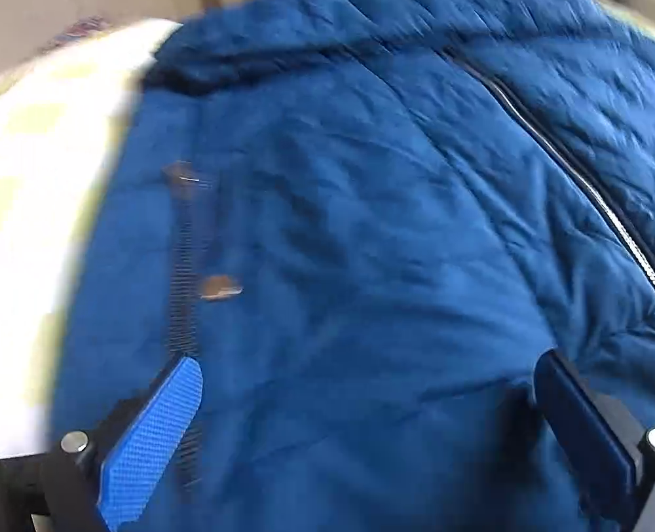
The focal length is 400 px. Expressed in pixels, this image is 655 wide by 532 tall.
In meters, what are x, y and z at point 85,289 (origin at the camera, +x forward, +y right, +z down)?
(0.173, -0.119, 0.013)

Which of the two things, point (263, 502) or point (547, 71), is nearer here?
point (263, 502)

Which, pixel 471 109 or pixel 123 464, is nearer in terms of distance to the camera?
pixel 123 464

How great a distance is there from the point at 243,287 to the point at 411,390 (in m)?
0.077

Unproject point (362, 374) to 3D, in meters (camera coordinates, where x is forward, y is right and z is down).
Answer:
(0.124, 0.011, 0.034)

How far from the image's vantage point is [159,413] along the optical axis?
0.089 metres

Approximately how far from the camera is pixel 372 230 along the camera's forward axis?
0.536 ft

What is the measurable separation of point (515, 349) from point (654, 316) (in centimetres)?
6.1

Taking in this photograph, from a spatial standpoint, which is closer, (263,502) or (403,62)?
(263,502)

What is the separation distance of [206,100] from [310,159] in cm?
13.8

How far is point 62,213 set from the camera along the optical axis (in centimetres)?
23.4

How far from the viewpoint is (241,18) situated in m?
0.318

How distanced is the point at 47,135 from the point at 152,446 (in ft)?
1.047

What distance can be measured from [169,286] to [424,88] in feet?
0.634

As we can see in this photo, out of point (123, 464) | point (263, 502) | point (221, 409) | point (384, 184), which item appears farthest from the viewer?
point (384, 184)

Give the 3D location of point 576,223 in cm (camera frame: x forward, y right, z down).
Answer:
(14.9, 10.6, -1.7)

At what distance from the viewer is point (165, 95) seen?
296 mm

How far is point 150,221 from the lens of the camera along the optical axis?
201 mm

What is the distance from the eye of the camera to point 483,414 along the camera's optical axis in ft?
0.352

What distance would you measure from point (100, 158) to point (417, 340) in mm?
291

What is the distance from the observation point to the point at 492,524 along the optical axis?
3.46 inches

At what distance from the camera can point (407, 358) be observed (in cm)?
12.4

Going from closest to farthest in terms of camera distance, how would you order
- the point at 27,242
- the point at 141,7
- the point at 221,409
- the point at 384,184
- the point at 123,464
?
the point at 123,464 < the point at 221,409 < the point at 384,184 < the point at 27,242 < the point at 141,7
